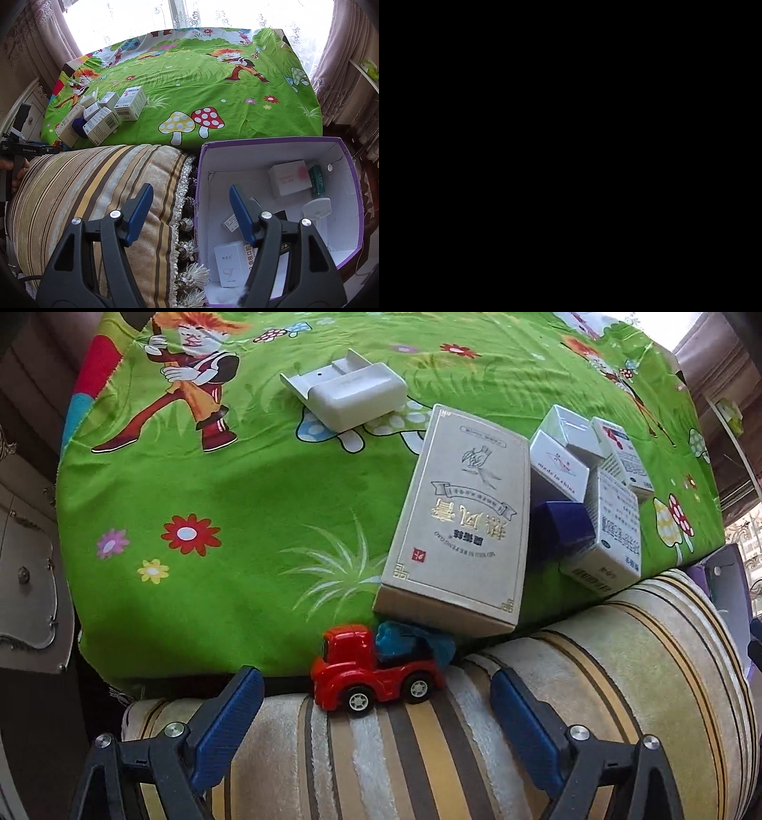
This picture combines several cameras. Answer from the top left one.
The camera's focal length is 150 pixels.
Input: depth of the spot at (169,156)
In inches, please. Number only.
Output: 7.9
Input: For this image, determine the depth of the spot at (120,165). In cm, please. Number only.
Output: 15.7
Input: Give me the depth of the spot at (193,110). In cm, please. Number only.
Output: 26.5
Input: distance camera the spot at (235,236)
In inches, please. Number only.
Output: 8.7
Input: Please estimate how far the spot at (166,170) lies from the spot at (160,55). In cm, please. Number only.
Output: 49.1
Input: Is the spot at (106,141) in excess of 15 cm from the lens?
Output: Yes
